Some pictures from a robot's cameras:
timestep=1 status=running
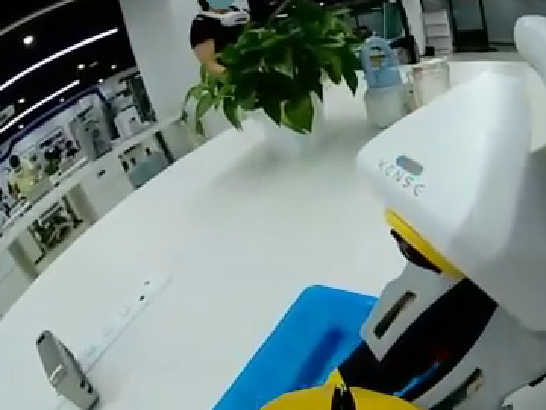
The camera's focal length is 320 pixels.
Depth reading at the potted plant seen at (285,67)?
50.3cm
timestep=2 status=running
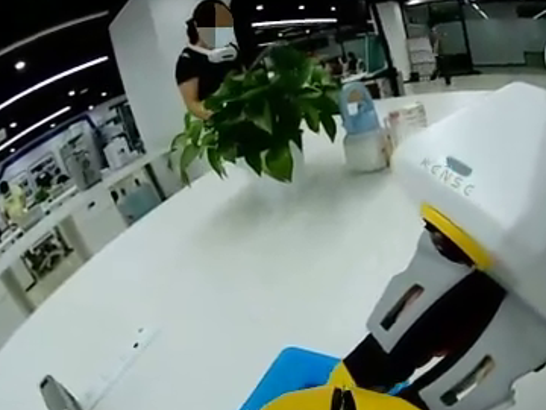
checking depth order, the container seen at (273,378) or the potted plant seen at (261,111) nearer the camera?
the container
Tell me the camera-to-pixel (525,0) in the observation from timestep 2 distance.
338.2cm
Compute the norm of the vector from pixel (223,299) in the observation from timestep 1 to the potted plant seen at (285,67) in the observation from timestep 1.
37.3cm
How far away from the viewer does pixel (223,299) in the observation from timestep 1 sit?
36.8cm
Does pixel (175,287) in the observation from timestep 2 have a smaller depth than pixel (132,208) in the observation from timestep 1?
yes
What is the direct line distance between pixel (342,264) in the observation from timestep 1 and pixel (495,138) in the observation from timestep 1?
30.3cm
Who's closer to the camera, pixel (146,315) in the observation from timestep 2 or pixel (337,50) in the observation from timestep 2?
pixel (146,315) in the observation from timestep 2
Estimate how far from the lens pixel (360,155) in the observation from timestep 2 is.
69.2cm
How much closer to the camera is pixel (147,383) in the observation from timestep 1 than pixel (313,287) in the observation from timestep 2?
12.7cm
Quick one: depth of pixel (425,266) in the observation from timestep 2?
13.1cm
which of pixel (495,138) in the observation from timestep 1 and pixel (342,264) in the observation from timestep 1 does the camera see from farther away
pixel (342,264) in the observation from timestep 1
